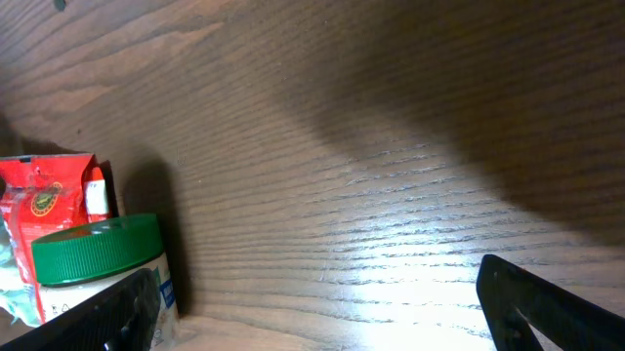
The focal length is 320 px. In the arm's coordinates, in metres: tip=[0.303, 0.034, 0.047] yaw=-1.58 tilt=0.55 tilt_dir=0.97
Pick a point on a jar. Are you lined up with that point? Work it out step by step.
Jar: pixel (90, 254)
Going straight down, the gripper lands at: (368, 233)
Offset right in the image ≈ -0.136 m
Offset up in the image ≈ -0.018 m
Image right, in the arm's axes = (cos(yaw), sin(yaw)) = (cos(-1.58), sin(-1.58)) = (-0.009, -1.000)
Image up, in the arm's axes = (-sin(yaw), cos(yaw)) = (1.000, -0.009)
Move = offset right · image right + offset up · image up = -0.136 · (-0.009, -1.000) + (-0.018) · (1.000, -0.009) = (-0.017, 0.136) m
New position = tip + move = (0.303, 0.034) + (-0.017, 0.136) = (0.286, 0.170) m
Distance to move = √((-0.017)² + 0.136²) = 0.137 m
Lined up (within 0.02 m)? 0.137 ≥ 0.02, so no
